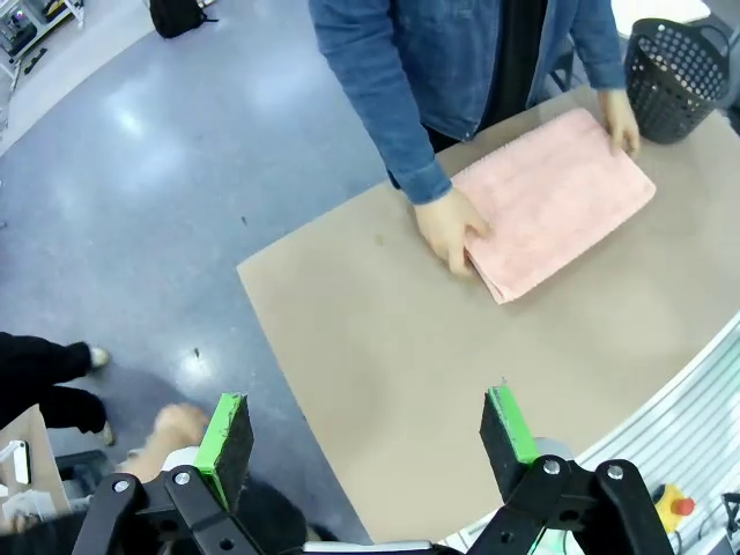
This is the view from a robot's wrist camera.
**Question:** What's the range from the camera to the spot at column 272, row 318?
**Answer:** I'd say 0.73m.

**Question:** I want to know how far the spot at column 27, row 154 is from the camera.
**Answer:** I'd say 2.37m.

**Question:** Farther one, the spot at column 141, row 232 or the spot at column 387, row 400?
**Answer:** Probably the spot at column 141, row 232.

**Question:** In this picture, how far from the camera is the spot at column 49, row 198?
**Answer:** Maybe 2.15m.

